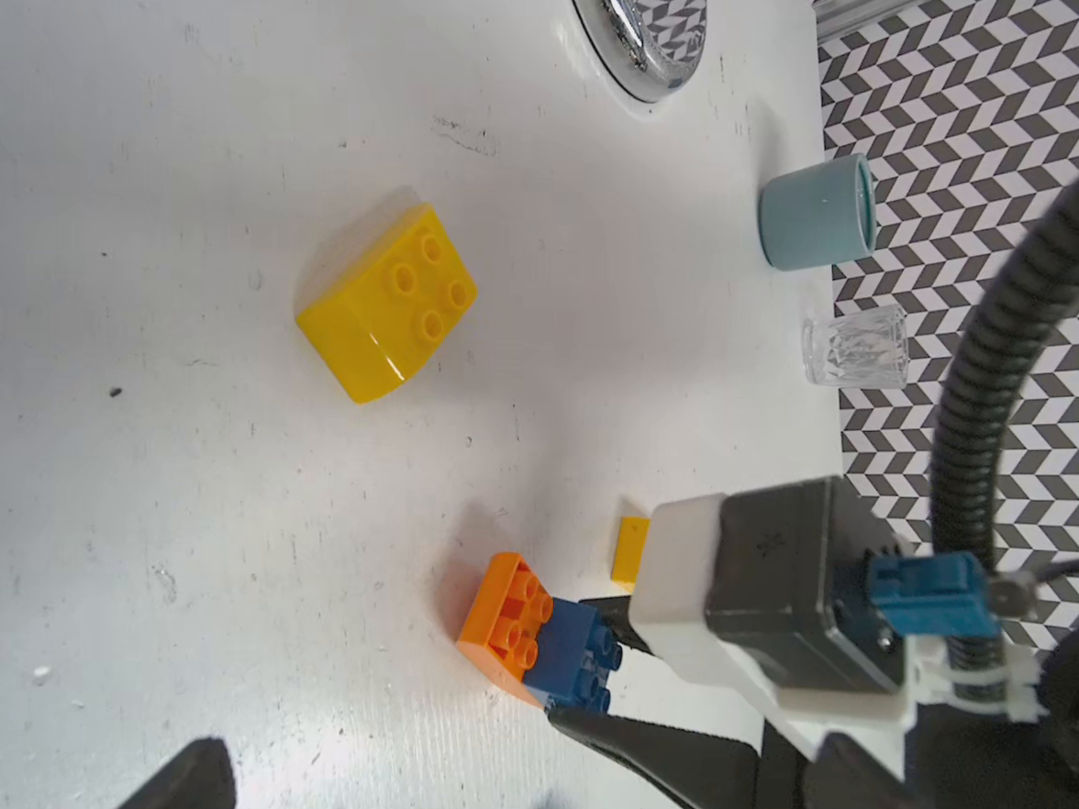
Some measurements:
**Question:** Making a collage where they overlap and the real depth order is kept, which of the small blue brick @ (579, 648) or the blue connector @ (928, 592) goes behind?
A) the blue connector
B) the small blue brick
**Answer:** B

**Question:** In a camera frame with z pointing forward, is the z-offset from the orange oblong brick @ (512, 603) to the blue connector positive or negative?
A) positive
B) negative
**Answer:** B

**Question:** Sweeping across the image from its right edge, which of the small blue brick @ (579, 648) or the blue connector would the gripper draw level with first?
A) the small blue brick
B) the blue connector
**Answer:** B

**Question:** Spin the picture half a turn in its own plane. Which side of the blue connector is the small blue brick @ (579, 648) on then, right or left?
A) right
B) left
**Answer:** A

